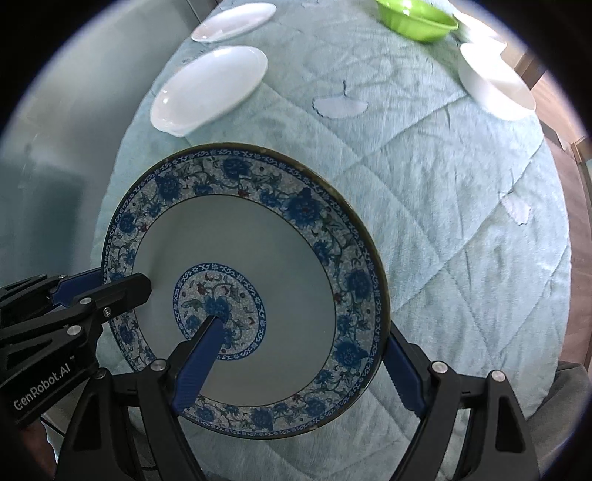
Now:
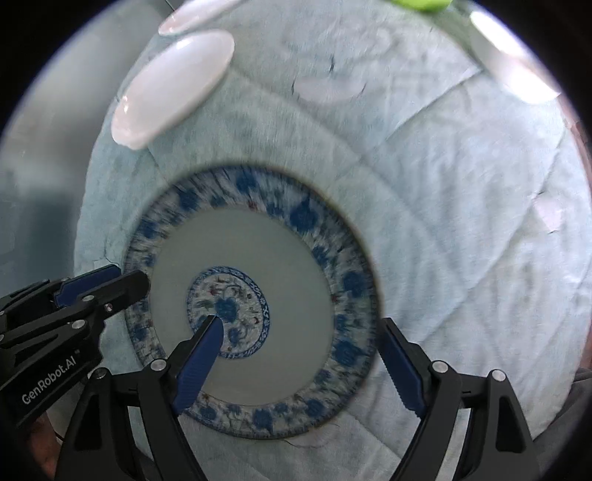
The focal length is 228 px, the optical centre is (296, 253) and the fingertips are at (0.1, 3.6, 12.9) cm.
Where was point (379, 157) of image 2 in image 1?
[375, 160]
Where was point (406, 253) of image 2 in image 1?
[393, 227]
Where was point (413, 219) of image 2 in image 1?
[399, 204]
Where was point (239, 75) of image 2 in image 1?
[269, 88]
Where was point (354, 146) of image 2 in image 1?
[357, 150]
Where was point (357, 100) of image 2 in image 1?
[361, 117]
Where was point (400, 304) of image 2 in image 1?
[390, 266]
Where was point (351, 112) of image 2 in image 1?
[356, 125]
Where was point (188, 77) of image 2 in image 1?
[224, 84]
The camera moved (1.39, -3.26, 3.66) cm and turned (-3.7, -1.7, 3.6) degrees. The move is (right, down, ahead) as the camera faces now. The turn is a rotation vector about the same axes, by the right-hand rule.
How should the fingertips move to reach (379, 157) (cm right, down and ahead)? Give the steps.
In image 1: (375, 160)
Lens distortion: too large to triangulate
Depth by eye: about 11.7 cm
Right of the camera: about 4.8 cm
Down from the camera: about -5.6 cm
From the fingertips = (right, down, depth) - fingertips = (4.8, -5.6, 11.7) - (0.1, 3.6, 12.9) = (4.7, -9.2, -1.2) cm
Between the fingers? no
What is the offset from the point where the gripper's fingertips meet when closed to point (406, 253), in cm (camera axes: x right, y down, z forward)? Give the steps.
In image 1: (393, 227)
Lens distortion: small
With the camera's turn undone = (393, 227) rotated by (3.7, 1.7, -3.6) degrees = (400, 205)
Parallax in y = 205 - 253 = -48 px
Pixels from centre = 205 - 253 = -48 px
Depth = (focal length * move down - pixels from centre * move ahead) / parallax = (228 * (-3.26) - (-48) * 3.66) / (-48) = (-743.28 - (-175.68)) / (-48) = -567.6 / (-48) = 11.8 cm
Right of the camera: about 6.2 cm
Down from the camera: about 0.0 cm
From the fingertips = (right, down, depth) - fingertips = (6.2, 0.0, 11.8) - (0.1, 3.6, 12.9) = (6.1, -3.6, -1.1) cm
Between the fingers? no
